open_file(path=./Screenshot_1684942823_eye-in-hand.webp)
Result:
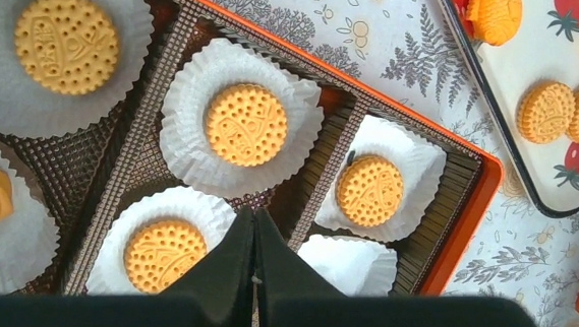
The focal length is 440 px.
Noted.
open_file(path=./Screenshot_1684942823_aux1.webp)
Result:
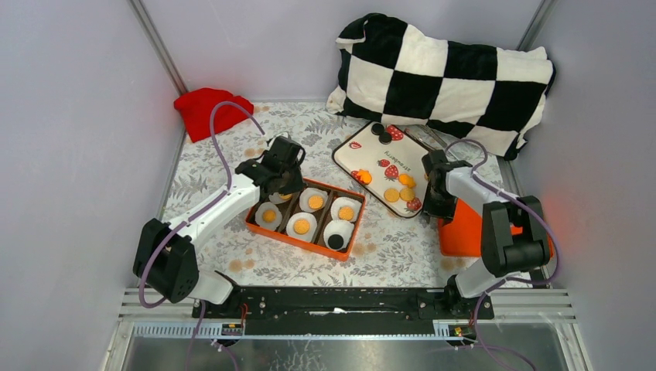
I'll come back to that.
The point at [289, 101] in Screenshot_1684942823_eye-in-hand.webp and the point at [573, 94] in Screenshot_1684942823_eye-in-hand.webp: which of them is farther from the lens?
the point at [573, 94] in Screenshot_1684942823_eye-in-hand.webp
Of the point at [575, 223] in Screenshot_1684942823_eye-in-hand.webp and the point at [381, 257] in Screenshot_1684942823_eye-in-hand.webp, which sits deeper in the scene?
the point at [575, 223] in Screenshot_1684942823_eye-in-hand.webp
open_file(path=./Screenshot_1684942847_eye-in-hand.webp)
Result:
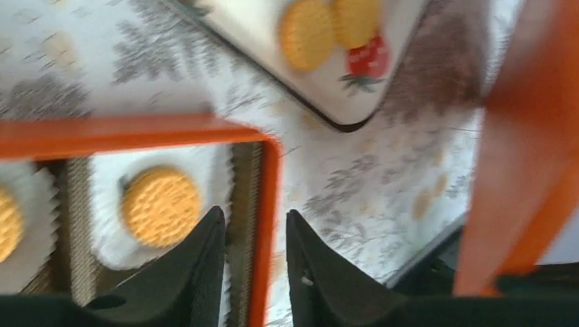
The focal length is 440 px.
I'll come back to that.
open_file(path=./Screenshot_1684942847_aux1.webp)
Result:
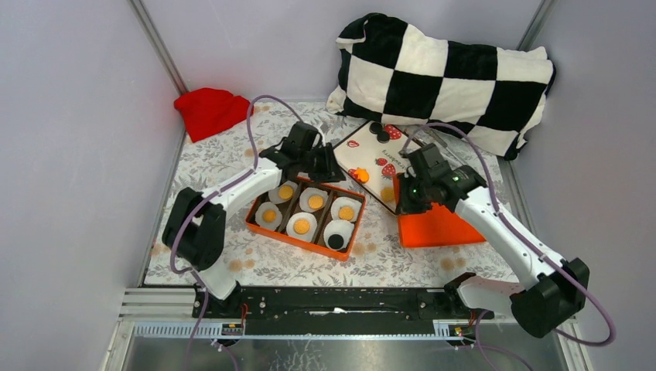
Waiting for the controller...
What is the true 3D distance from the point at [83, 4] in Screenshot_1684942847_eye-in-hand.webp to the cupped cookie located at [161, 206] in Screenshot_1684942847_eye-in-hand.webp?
4.6 inches
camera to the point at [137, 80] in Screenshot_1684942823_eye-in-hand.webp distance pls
8.4 inches
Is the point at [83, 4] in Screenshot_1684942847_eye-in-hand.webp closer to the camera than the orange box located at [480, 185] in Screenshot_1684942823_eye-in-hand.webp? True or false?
true
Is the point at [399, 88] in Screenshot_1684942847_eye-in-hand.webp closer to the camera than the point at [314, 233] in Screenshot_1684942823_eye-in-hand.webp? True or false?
false
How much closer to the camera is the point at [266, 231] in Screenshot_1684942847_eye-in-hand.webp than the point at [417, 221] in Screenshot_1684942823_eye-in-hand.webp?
1.7 inches
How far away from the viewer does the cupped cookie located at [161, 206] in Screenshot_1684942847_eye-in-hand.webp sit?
10.0 inches
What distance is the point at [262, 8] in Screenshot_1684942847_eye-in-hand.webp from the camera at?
11.1 inches
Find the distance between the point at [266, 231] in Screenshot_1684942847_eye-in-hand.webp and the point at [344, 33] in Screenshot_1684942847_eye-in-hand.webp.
6.4 inches
